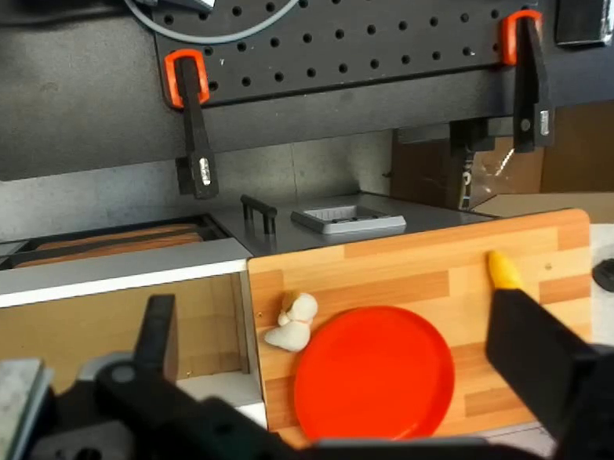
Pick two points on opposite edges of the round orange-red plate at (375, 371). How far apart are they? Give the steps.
True size: about 18.6 cm
Opposite edges: (291, 373), (454, 372)
Size in the image = sqrt((454 - 291)^2 + (373 - 372)^2) = 163 px
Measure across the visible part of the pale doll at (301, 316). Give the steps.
True size: about 6.4 cm
Opposite edges: (279, 347), (315, 299)
Size in the image = sqrt((315 - 279)^2 + (347 - 299)^2) = 60 px
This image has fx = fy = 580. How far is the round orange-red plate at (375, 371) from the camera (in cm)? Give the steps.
Depth = focal length * true size / size in the image = 580 * 18.6 / 163 = 66.2 cm
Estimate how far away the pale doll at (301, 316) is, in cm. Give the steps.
Depth = focal length * true size / size in the image = 580 * 6.4 / 60 = 61.9 cm
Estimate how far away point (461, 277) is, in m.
0.648
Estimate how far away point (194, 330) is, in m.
0.713
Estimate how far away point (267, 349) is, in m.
0.634
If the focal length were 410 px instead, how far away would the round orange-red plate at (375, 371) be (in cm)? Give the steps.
Depth = focal length * true size / size in the image = 410 * 18.6 / 163 = 46.8 cm
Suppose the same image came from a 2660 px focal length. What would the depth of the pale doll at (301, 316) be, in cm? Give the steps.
Depth = focal length * true size / size in the image = 2660 * 6.4 / 60 = 283.7 cm
